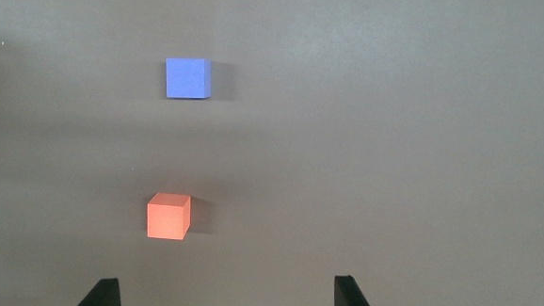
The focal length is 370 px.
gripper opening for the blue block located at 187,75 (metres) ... 0.066
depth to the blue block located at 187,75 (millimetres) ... 556
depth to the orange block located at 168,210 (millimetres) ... 612
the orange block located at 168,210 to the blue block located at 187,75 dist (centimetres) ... 22.6
